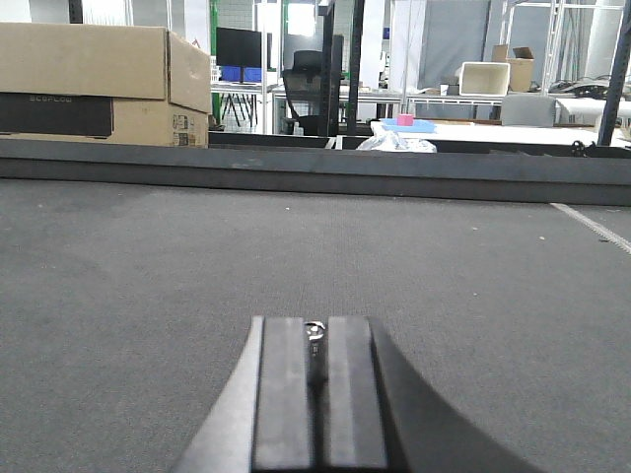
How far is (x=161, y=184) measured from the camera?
941mm

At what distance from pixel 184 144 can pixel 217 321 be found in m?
0.632

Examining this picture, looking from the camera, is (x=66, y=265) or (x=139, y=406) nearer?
(x=139, y=406)

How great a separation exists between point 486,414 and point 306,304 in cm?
20.2

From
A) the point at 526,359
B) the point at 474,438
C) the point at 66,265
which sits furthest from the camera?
the point at 66,265

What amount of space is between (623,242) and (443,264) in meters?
0.299

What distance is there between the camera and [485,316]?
1.569 ft

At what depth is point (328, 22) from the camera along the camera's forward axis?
62.83 inches

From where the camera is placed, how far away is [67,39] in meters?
0.901

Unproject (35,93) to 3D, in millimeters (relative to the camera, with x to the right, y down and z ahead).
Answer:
(-526, -240, 927)

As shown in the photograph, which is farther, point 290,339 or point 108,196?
point 108,196

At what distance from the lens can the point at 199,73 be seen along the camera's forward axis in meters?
1.051

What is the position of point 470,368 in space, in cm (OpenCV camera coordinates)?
(12.5, 11.9, 39.5)

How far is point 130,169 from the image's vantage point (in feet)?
3.073

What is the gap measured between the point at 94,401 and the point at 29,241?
383 millimetres

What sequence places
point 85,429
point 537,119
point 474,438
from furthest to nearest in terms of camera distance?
point 537,119
point 85,429
point 474,438

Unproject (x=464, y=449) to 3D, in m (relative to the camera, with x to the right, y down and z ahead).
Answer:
(0.022, 0.034, 0.072)

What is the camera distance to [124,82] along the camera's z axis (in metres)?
0.912

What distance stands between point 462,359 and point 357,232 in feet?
1.069

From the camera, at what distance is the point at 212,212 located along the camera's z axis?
0.789 m

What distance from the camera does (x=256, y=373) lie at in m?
0.093

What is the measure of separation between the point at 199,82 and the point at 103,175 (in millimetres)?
287

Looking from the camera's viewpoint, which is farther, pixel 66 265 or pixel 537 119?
pixel 537 119
